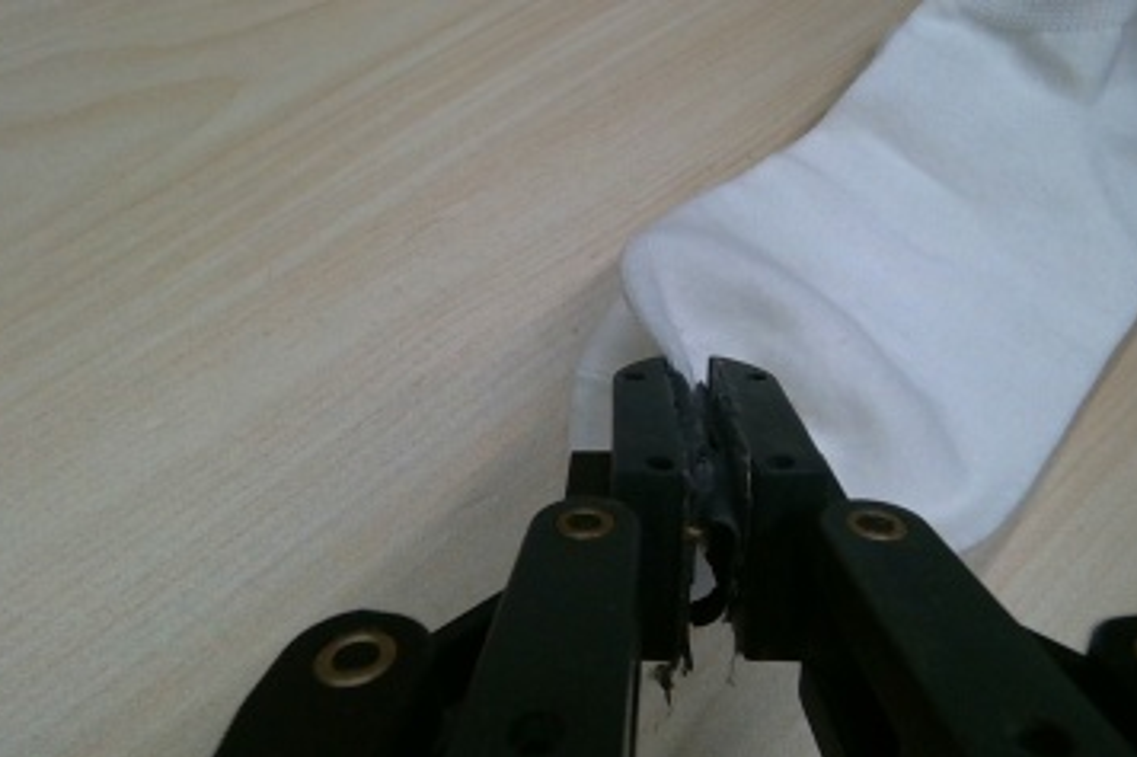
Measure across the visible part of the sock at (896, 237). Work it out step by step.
Physical size ≈ 8.7 cm
Edge pixels: (780, 152), (1094, 382)
Size in pixels = √((1094 - 780)² + (382 - 152)²) = 389 px
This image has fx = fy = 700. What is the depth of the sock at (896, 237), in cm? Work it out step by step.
Depth = focal length × physical size / size in pixels = 700 × 8.7 / 389 = 15.7 cm
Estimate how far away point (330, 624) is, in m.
0.062
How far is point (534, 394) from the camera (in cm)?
13.5
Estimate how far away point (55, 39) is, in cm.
15.6
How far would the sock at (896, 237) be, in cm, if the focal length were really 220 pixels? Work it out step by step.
Depth = focal length × physical size / size in pixels = 220 × 8.7 / 389 = 4.9 cm
